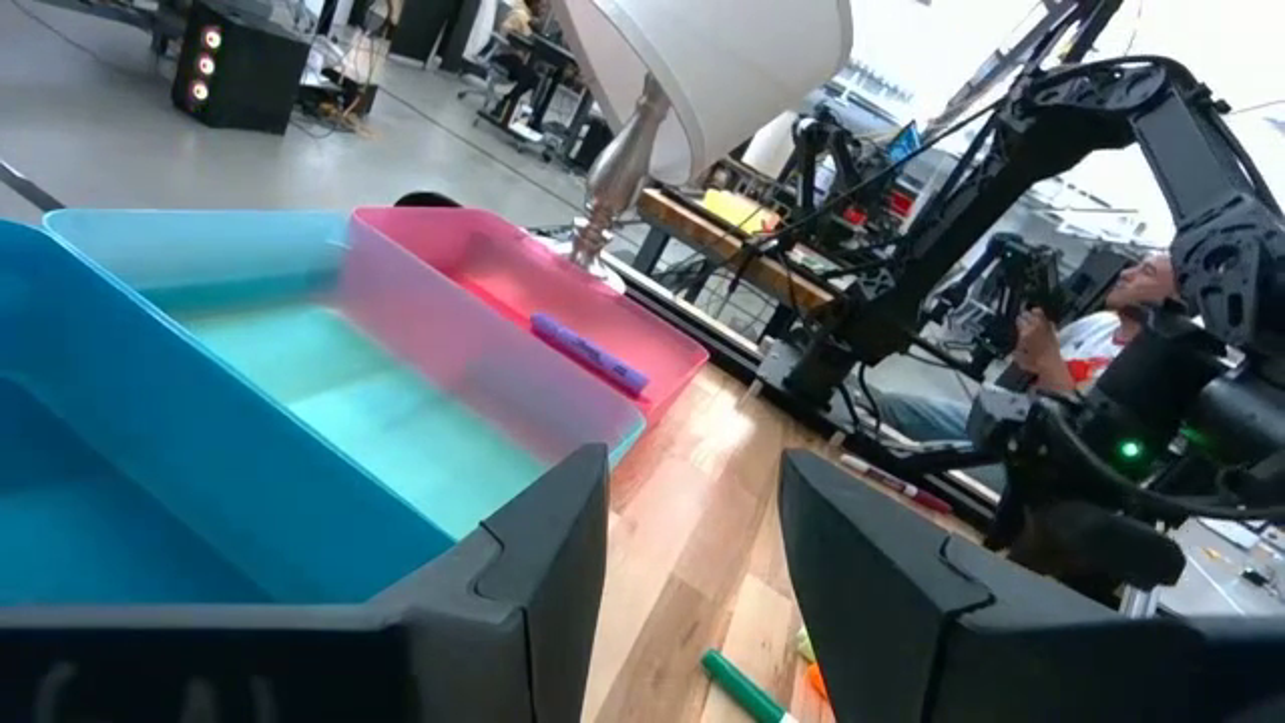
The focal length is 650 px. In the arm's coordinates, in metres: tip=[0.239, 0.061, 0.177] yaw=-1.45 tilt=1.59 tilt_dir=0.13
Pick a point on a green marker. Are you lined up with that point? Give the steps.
Green marker: pixel (747, 693)
Spot straight below the gripper: below the picture
Offset right in the picture ≈ 0.128 m
Offset up in the picture ≈ 0.155 m
Picture right, in the arm's axes = (cos(yaw), sin(yaw)) = (cos(-1.45), sin(-1.45)) = (0.121, -0.993)
Picture up, in the arm's axes = (-sin(yaw), cos(yaw)) = (0.993, 0.121)
Move = offset right * picture right + offset up * picture up = 0.128 * (0.121, -0.993) + 0.155 * (0.993, 0.121) = (0.169, -0.108) m
Goal = tip + move = (0.239, 0.061) + (0.169, -0.108) = (0.408, -0.047) m
Distance to move = sqrt(0.169^2 + (-0.108)^2) = 0.201 m
Lined up (within 0.02 m)? 0.201 >= 0.02, so no
